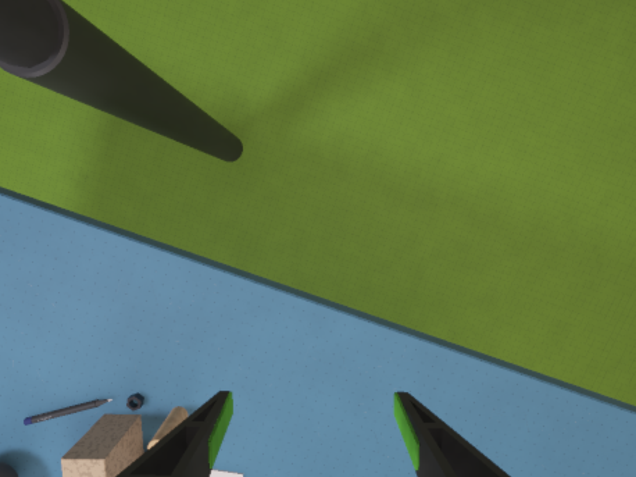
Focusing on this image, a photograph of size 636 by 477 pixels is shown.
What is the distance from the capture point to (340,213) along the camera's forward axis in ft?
3.90

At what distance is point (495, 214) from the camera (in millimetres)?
1195

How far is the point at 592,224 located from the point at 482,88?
58.3 centimetres

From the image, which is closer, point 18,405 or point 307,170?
point 18,405

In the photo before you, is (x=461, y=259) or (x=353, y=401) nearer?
(x=353, y=401)

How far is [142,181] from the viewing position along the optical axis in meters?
1.17

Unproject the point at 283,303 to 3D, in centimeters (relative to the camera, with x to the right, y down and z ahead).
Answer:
(-3.8, 7.3, 38.8)

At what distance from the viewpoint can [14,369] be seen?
1.293 feet

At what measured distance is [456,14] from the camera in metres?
1.12

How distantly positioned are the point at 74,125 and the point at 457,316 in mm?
1452

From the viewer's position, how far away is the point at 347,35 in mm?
1126

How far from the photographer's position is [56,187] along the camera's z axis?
46.09 inches

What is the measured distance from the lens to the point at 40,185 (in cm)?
117.0

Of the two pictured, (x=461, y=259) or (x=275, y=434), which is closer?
(x=275, y=434)

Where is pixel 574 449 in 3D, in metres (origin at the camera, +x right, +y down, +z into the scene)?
(0.295, 0.244, 0.410)

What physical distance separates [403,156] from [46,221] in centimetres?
101.5

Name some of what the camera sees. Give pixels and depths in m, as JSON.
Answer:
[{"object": "nut", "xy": [132, 403], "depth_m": 0.396}, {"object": "cylinder", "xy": [170, 423], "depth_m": 0.370}, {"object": "box", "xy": [100, 456], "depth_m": 0.333}, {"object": "pen", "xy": [64, 410], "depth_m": 0.392}]

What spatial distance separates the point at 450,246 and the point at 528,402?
33.26 inches
